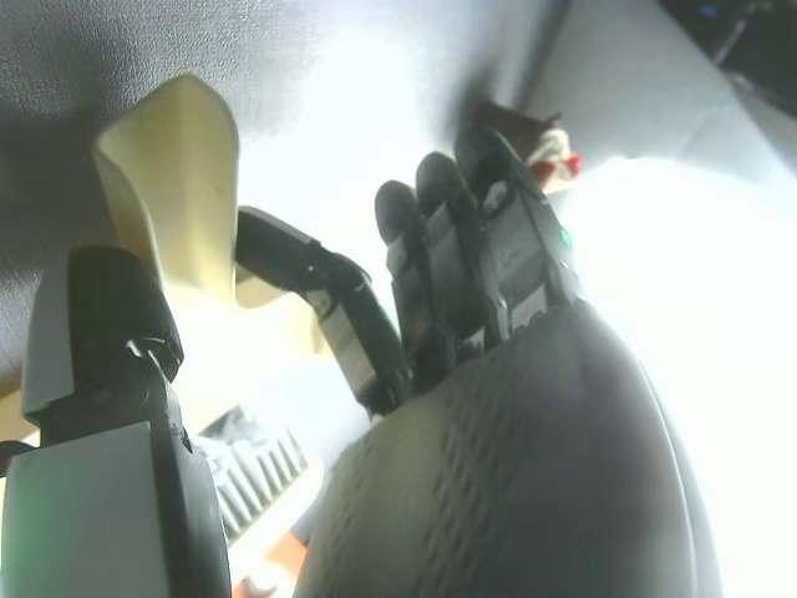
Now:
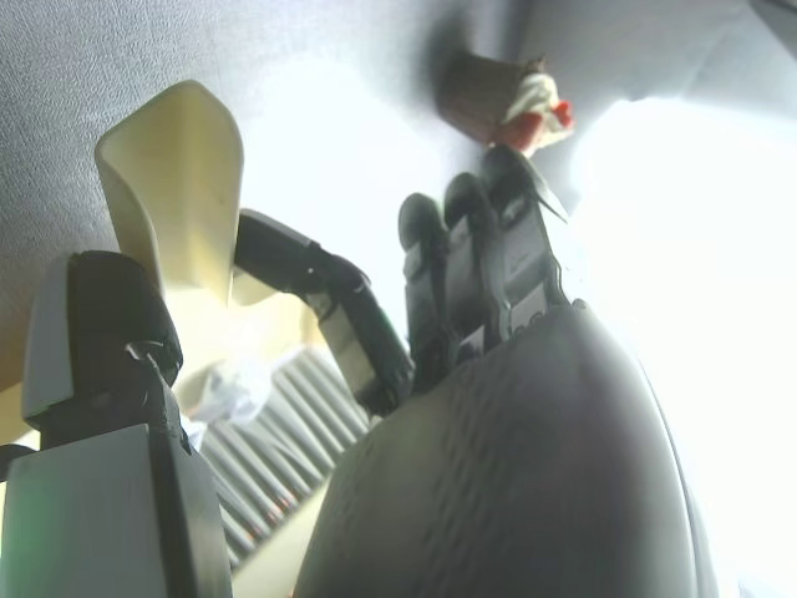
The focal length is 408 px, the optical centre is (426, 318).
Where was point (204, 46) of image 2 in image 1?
[298, 78]
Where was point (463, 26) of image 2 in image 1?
[490, 77]
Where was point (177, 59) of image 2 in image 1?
[275, 86]
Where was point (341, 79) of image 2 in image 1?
[393, 115]
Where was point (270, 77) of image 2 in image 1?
[340, 109]
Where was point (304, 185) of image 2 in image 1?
[344, 206]
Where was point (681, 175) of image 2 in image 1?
[664, 228]
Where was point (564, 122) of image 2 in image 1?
[574, 173]
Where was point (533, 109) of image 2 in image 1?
[549, 159]
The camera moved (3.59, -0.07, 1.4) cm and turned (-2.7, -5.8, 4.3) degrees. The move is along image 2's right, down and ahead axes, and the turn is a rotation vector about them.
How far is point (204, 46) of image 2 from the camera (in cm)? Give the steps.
In image 1: (298, 78)
Lens distortion: small
Without the rotation = (298, 78) rotated by (2.7, 5.8, -4.3) degrees = (321, 68)
Shift in x = 321 - 204 = 117 px
Pixels from centre = 321 - 426 = -105 px
Depth = (focal length * move right - pixels from centre * move ahead) / shift = (408 * 3.59 - (-105) * 1.4) / 117 = (1464.72 - (-147)) / 117 = 1611.72 / 117 = 13.8 cm
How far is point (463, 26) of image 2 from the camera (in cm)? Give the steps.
In image 1: (490, 77)
Lens distortion: small
Without the rotation = (490, 77) rotated by (2.7, 5.8, -4.3) degrees = (516, 39)
Shift in x = 516 - 463 = 53 px
Pixels from centre = 516 - 426 = 90 px
Depth = (focal length * move right - pixels from centre * move ahead) / shift = (408 * 3.59 - 90 * 1.4) / 53 = (1464.72 - 126) / 53 = 1338.72 / 53 = 25.3 cm
